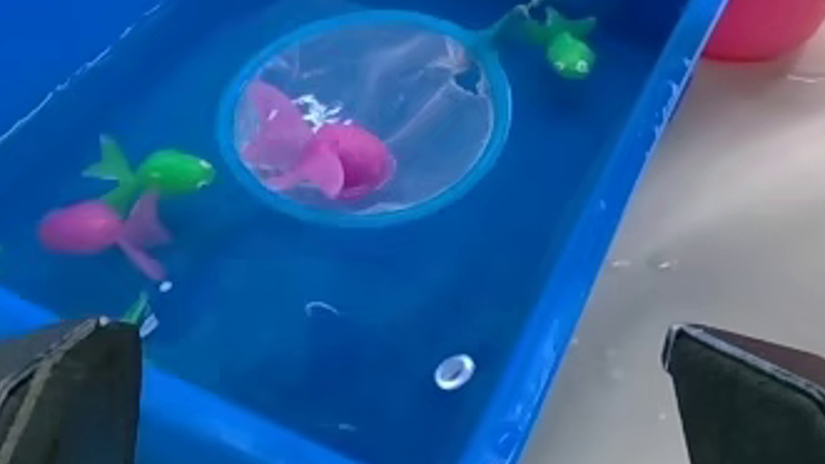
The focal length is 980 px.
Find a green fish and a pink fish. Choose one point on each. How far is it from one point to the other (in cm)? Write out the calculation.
Green fish: at (170, 173), depth ≈ 27.4 cm
Pink fish: at (83, 230), depth ≈ 26.6 cm
Difference across the image ≈ 2.8 cm
Depth difference = 27.4 - 26.6 = 0.8 cm
Distance = sqrt(difference across the image^2 + depth difference^2) = sqrt(2.8^2 + 0.8^2) = 2.9 cm
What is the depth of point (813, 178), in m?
0.355
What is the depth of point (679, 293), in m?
0.306
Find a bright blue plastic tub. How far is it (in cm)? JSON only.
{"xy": [310, 450], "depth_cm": 17.8}
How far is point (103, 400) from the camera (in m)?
0.083
